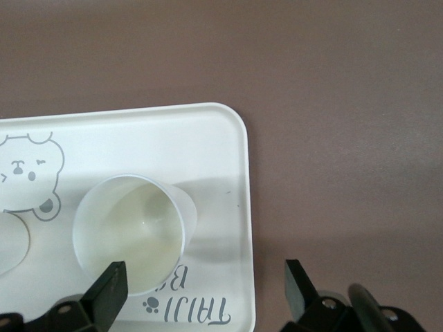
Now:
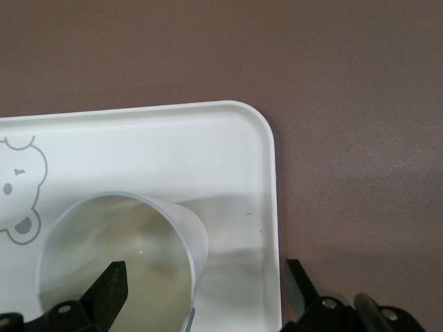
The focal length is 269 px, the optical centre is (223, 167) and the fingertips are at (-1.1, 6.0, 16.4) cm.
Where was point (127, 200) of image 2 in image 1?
[134, 182]
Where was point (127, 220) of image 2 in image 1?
[135, 197]
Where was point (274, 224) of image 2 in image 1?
[248, 200]
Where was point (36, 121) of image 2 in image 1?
[53, 120]
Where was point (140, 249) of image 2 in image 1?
[145, 220]
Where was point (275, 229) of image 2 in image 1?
[249, 204]
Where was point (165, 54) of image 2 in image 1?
[160, 63]
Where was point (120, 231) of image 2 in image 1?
[129, 206]
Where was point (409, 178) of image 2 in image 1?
[353, 162]
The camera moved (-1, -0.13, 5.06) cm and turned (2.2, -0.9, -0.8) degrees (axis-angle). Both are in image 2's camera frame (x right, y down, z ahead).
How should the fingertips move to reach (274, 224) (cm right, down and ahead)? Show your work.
Match in image 1: (248, 200)
Lens distortion: small
Without the rotation = (248, 200) rotated by (-2.2, 0.9, 0.8) degrees = (252, 211)
Parallax in x = 252 - 274 = -22 px
Pixels from centre = 252 - 223 = 29 px
Depth = (focal length * move right - pixels from centre * move ahead) / parallax = (269 * (-1) - 29 * 5.06) / (-22) = (-269 - 146.74) / (-22) = -415.74 / (-22) = 18.9 cm
Right of the camera = (x - centre x) * depth / focal length = (274 - 223) * 18.9 / 269 = 3.6 cm
Down from the camera = (y - centre y) * depth / focal length = (224 - 167) * 18.9 / 269 = 4.0 cm
From the fingertips = (right, down, depth) - fingertips = (3.6, 4.0, 18.9) - (-1.1, 6.0, 16.4) = (4.7, -2.0, 2.5) cm
Is that point where the fingertips would close? no
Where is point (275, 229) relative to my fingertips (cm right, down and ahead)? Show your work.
Match in image 1: (249, 204)
Lens distortion: small
Without the rotation = (249, 204) rotated by (-2.2, 0.9, 0.8) degrees = (253, 215)
Parallax in x = 253 - 275 = -22 px
Pixels from centre = 253 - 223 = 30 px
Depth = (focal length * move right - pixels from centre * move ahead) / parallax = (269 * (-1) - 30 * 5.06) / (-22) = (-269 - 151.8) / (-22) = -420.8 / (-22) = 19.1 cm
Right of the camera = (x - centre x) * depth / focal length = (275 - 223) * 19.1 / 269 = 3.7 cm
Down from the camera = (y - centre y) * depth / focal length = (229 - 167) * 19.1 / 269 = 4.4 cm
From the fingertips = (right, down, depth) - fingertips = (3.7, 4.4, 19.1) - (-1.1, 6.0, 16.4) = (4.8, -1.6, 2.7) cm
Is that point where the fingertips would close? no
